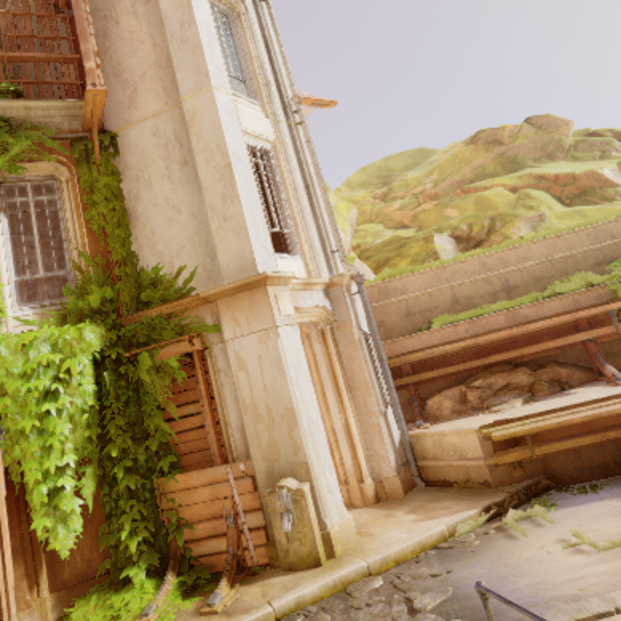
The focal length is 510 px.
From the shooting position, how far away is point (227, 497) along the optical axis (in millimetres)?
8812

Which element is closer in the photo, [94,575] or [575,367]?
[94,575]

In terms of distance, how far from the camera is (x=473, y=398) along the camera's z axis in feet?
38.7

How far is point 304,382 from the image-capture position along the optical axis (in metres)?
8.92

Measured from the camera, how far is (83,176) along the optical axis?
969cm

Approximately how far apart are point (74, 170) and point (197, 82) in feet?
9.98

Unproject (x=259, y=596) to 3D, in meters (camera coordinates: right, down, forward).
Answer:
(-0.75, 3.91, 7.58)

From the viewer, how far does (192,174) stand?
9500mm

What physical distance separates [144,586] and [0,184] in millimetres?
7625

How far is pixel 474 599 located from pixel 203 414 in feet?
16.0

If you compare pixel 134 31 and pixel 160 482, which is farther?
pixel 134 31

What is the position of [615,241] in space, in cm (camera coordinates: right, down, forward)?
(775, -183, 1355)

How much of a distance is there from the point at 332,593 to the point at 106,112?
9486 millimetres

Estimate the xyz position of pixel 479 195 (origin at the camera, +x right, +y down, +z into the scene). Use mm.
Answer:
(7220, -5038, 22121)

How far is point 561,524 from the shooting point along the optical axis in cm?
810

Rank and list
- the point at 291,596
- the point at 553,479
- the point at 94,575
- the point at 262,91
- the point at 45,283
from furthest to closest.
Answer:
the point at 45,283, the point at 262,91, the point at 553,479, the point at 94,575, the point at 291,596

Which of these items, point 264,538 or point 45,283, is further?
point 45,283

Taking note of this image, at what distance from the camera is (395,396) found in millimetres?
10945

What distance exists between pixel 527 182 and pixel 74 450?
2027 centimetres

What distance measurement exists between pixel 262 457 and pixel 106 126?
23.7ft

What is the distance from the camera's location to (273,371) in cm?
868

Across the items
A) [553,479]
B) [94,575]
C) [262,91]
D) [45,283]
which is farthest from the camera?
[45,283]

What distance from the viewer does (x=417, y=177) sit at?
26.1 metres
